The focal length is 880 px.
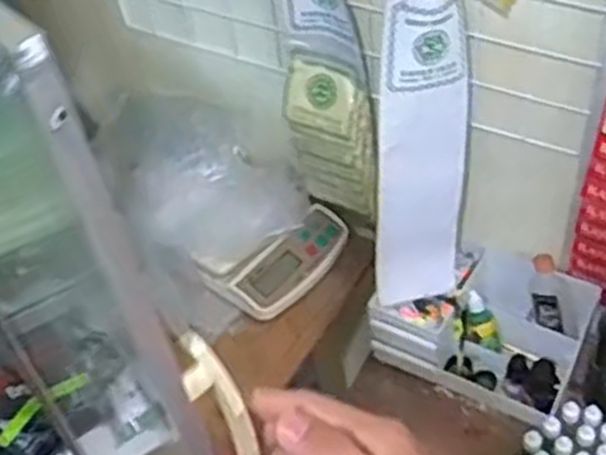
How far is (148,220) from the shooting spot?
1036 millimetres

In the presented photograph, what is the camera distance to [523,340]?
1.035 metres

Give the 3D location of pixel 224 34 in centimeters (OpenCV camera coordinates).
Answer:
(-8.8, -21.7, 99.6)

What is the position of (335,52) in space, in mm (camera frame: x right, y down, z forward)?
(33, -180, 900)

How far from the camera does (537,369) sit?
0.955 meters

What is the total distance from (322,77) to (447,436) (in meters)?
0.412

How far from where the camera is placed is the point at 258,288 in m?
1.004

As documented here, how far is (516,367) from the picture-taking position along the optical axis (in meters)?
0.978

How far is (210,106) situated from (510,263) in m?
0.401

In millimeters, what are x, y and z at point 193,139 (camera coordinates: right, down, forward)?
(-130, -107, 1085)

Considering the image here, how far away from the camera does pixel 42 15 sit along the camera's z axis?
1.094 meters

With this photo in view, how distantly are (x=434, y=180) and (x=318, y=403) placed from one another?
479 millimetres

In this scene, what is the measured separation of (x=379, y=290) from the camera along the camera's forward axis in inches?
38.39

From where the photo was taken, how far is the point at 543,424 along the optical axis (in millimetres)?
929

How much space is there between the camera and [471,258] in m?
1.041

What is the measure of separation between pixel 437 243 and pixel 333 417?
539mm

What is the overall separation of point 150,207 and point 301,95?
225 mm
